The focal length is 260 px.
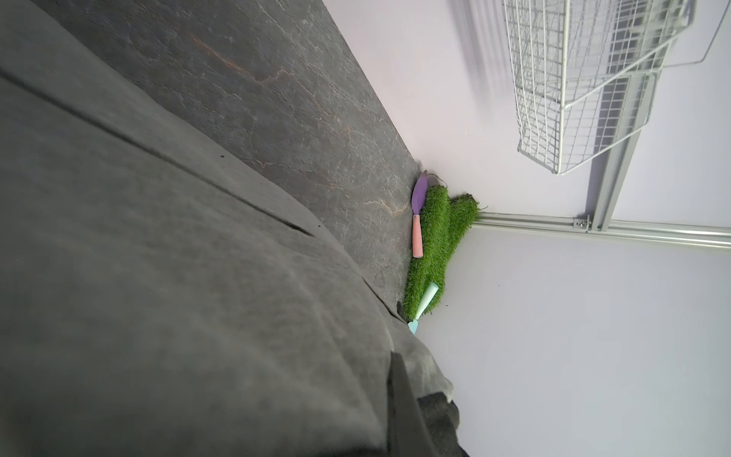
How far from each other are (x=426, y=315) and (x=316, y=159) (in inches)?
23.42

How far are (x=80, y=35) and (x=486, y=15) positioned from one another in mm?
441

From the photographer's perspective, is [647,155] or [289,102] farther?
[647,155]

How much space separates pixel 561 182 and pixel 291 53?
607 mm

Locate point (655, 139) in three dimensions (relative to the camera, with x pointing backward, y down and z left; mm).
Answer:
(-412, -129, -463)

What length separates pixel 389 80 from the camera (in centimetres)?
48.8

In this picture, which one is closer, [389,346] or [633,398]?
[389,346]

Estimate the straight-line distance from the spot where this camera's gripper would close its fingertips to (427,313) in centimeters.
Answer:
75.4

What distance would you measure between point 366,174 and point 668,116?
467mm

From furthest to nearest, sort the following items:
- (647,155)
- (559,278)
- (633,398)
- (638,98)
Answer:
(559,278)
(633,398)
(647,155)
(638,98)

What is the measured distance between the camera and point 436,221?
26.52 inches

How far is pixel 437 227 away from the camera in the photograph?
67.6cm

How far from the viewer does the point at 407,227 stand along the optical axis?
0.655m

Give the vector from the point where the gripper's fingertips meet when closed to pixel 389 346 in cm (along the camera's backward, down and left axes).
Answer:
(-0.2, -0.8, -0.8)

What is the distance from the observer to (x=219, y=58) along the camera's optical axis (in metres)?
0.282

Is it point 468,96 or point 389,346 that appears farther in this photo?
point 468,96

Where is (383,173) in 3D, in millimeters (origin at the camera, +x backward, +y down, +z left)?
(-548, -103, -31)

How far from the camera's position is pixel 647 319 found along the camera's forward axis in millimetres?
553

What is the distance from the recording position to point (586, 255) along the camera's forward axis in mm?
653

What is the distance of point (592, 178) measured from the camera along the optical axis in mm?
539

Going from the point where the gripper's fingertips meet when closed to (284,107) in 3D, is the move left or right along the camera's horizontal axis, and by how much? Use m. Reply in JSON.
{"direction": "left", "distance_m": 0.116}

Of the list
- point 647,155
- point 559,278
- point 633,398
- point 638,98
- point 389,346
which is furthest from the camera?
point 559,278

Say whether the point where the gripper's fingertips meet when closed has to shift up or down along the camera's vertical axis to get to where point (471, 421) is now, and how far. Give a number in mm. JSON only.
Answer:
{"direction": "down", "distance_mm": 411}

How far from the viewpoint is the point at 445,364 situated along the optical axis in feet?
2.355

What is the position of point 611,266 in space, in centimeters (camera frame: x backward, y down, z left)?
(-61.8, 9.2, -58.7)

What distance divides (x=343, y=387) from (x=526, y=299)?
0.756 meters

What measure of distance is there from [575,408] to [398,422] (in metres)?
0.739
